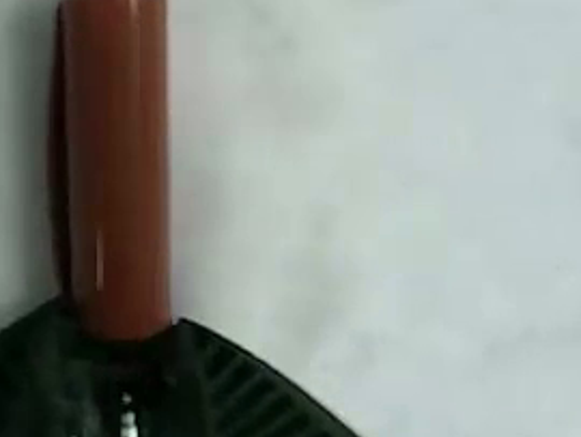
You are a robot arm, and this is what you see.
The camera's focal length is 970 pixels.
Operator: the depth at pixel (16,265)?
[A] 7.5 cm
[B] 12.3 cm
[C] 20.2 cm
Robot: [B]
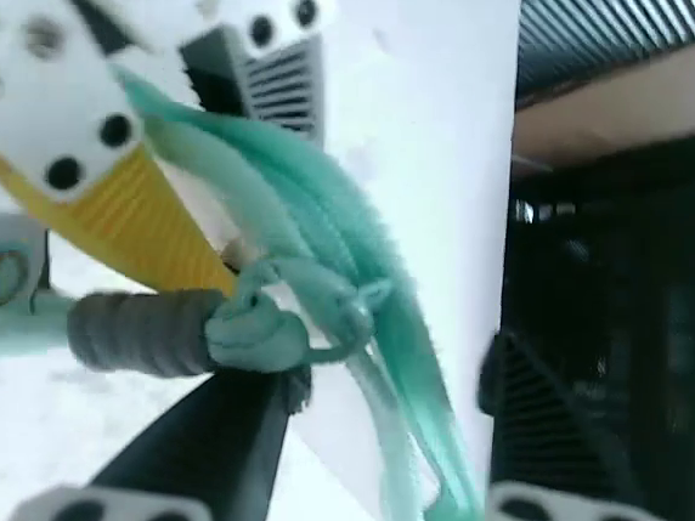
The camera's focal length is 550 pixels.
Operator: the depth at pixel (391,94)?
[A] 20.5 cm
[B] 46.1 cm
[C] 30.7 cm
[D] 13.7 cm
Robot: [B]
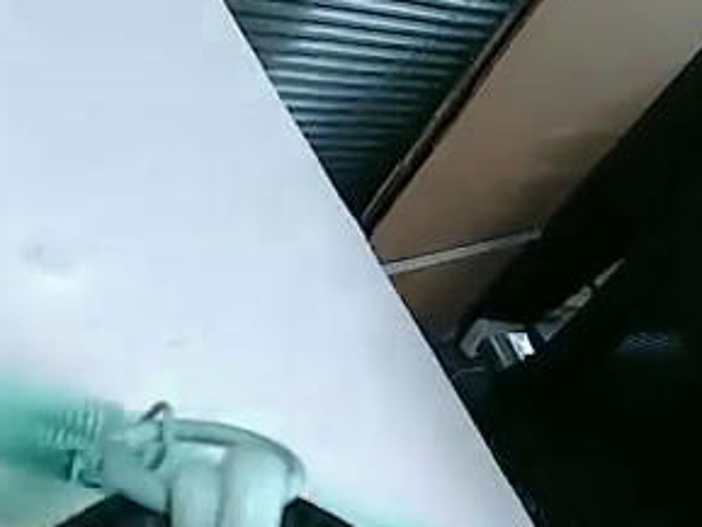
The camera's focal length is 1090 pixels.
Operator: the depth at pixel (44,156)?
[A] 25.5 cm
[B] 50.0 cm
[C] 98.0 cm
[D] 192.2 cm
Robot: [B]
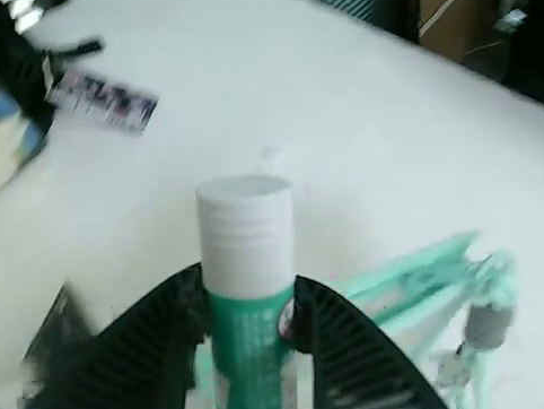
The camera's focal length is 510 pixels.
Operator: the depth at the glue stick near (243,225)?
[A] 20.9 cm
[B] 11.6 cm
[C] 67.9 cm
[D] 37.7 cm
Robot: [B]
